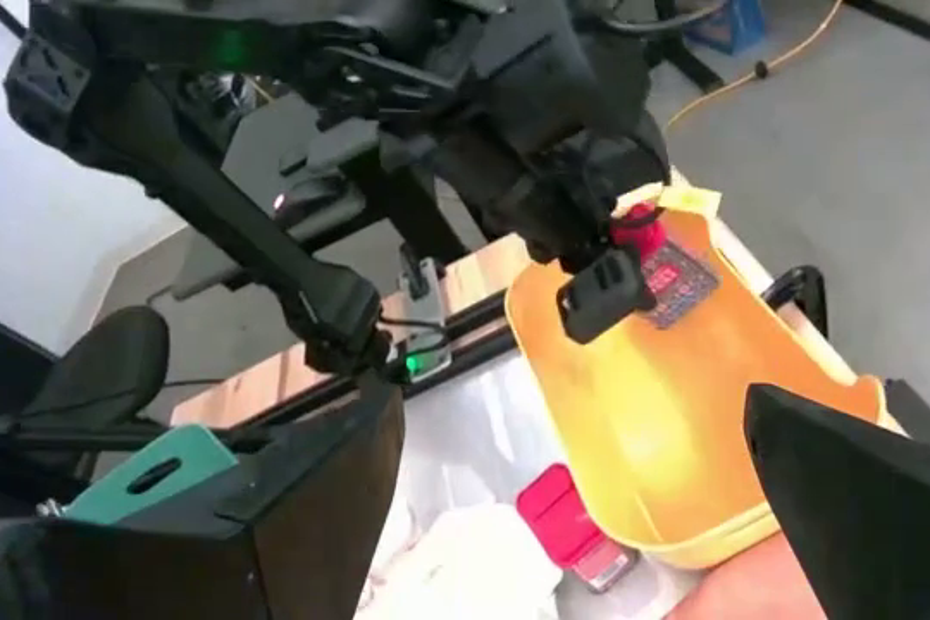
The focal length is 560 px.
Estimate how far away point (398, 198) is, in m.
0.850
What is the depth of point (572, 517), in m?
0.383
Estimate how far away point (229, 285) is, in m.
0.876
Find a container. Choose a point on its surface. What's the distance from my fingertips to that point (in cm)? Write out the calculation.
Where the fingertips would meet: pixel (580, 406), depth: about 10.9 cm
Container: pixel (582, 551), depth: about 37.3 cm
Ahead = object depth - fingertip depth = 37.3 - 10.9 = 26.4 cm
Right of the fingertips: about 2.8 cm
Down from the fingertips: about 14.3 cm
Distance = sqrt(ahead^2 + right^2 + down^2) = sqrt(26.4^2 + 2.8^2 + 14.3^2) = 30.2 cm
